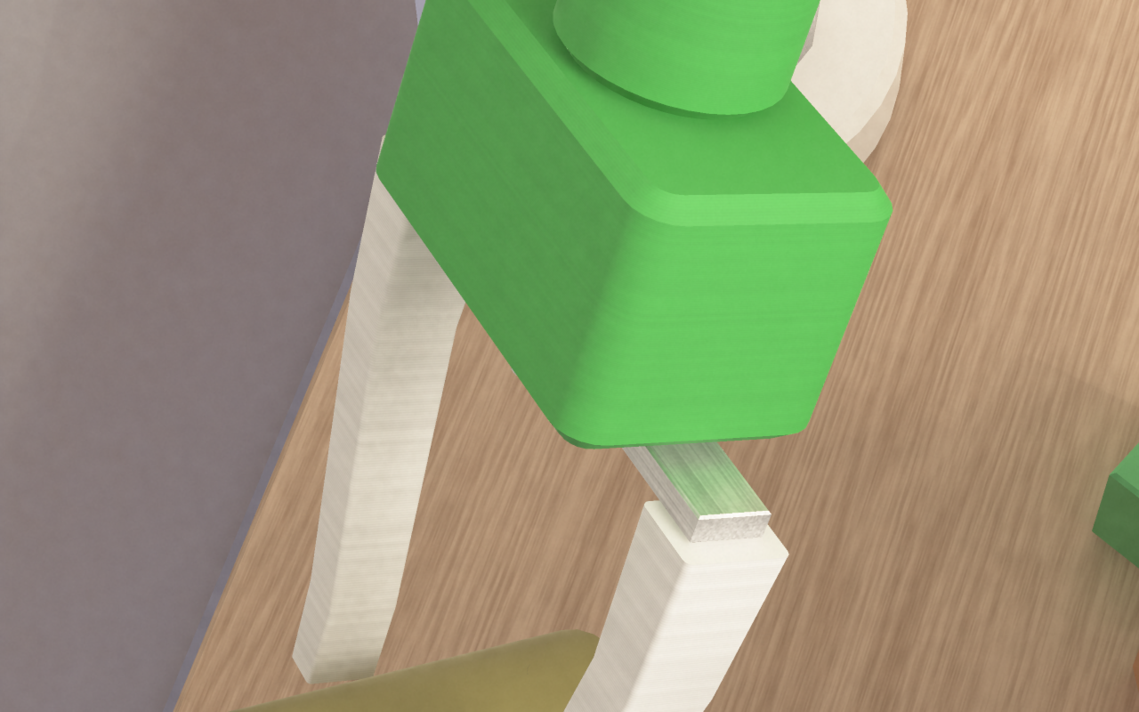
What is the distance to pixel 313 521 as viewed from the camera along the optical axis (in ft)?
3.337

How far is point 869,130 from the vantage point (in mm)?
1044

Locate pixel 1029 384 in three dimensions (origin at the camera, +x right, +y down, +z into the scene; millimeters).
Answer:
(140, 9, 1031)

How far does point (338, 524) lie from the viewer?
0.700 metres

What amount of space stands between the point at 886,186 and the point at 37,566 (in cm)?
45.6

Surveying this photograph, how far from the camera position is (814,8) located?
1.920ft

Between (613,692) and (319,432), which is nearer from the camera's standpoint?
(613,692)

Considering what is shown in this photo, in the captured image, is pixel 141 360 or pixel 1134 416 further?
pixel 141 360

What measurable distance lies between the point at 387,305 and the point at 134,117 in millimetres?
654

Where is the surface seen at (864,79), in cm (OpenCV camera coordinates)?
(9.0, -8.5, 103.8)

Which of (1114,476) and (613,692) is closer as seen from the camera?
(613,692)

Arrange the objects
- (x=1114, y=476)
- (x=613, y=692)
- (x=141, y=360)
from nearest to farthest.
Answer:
1. (x=613, y=692)
2. (x=1114, y=476)
3. (x=141, y=360)

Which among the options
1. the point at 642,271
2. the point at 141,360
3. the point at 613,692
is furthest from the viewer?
the point at 141,360

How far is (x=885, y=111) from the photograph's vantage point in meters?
1.053

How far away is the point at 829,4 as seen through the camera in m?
1.049

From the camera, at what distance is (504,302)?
1.967 ft

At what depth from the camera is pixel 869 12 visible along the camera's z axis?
1.048m

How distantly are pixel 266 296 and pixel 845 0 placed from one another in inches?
23.22

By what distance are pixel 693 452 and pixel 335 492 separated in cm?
12.3

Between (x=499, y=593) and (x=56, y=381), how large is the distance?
1.188ft

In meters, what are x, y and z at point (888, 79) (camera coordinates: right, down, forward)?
(0.098, -0.085, 1.041)

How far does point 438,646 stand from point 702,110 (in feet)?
1.444

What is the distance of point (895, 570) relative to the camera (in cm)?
100.6
